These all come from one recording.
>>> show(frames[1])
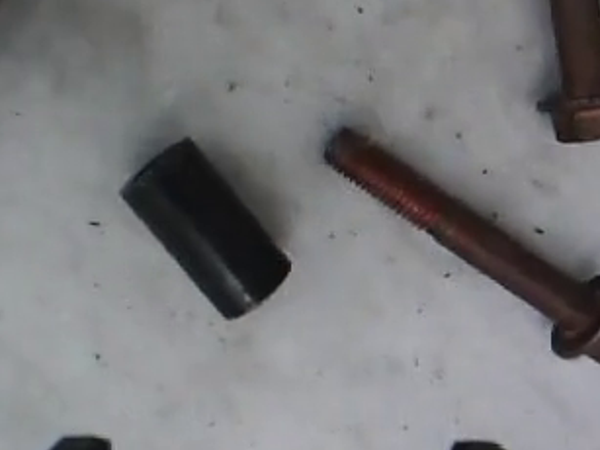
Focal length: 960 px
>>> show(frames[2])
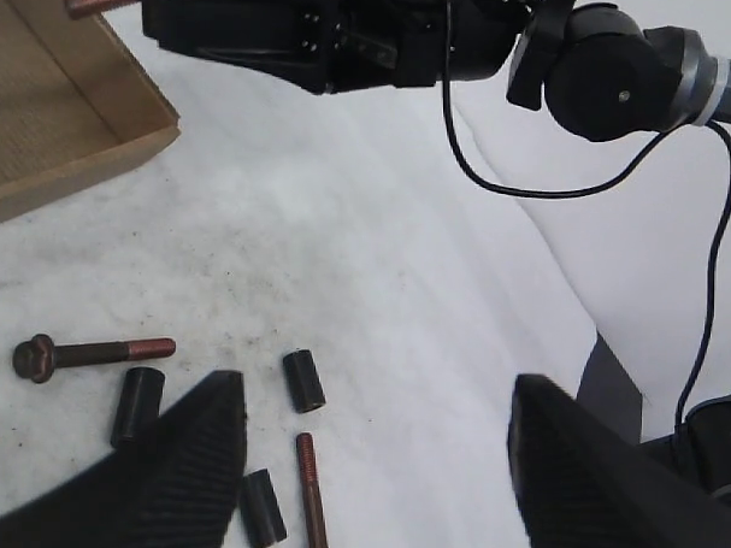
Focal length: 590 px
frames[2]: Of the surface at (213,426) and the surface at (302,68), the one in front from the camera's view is the surface at (213,426).
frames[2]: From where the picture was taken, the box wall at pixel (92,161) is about twenty-eight centimetres away.
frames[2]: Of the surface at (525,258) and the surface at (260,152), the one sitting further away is the surface at (525,258).
